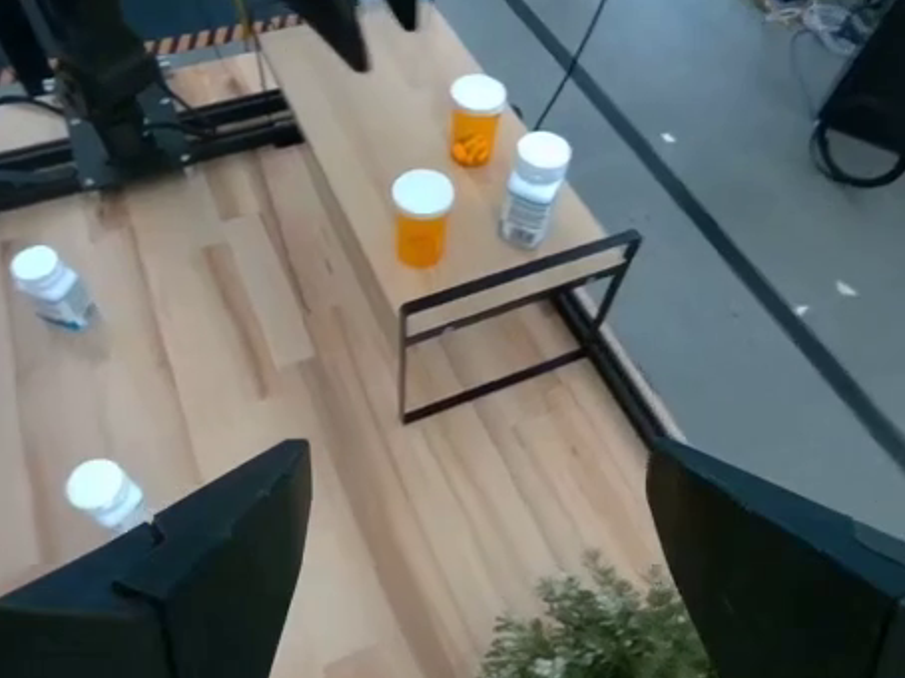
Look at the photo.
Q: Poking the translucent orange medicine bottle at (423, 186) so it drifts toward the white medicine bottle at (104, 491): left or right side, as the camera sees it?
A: Right.
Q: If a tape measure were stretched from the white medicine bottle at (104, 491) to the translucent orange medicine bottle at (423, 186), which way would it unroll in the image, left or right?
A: Right.
